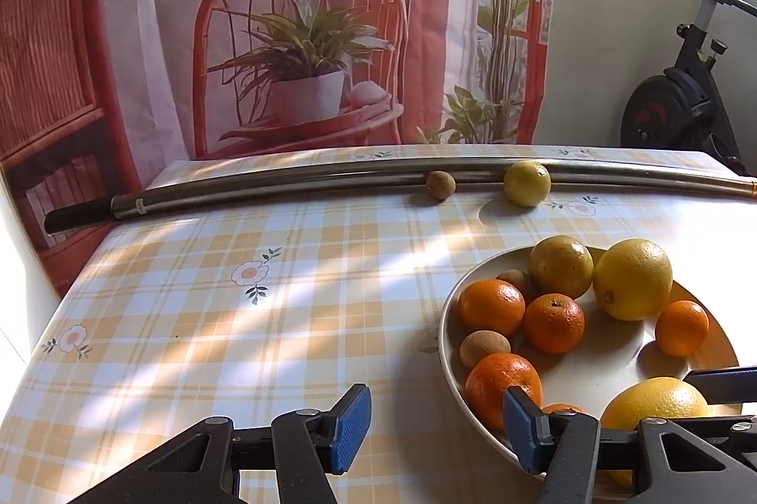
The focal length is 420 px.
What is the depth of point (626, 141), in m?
1.363
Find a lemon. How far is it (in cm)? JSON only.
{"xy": [526, 180], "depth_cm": 37.7}
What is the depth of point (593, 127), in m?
1.456
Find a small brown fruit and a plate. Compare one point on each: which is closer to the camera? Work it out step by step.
Small brown fruit: pixel (477, 345), depth ≈ 22.1 cm
Plate: pixel (619, 355), depth ≈ 24.4 cm
Compare the depths: 22.1 < 24.4
Closer to the camera: small brown fruit
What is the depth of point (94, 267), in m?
0.302
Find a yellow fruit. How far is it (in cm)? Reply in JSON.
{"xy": [634, 274], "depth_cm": 24.2}
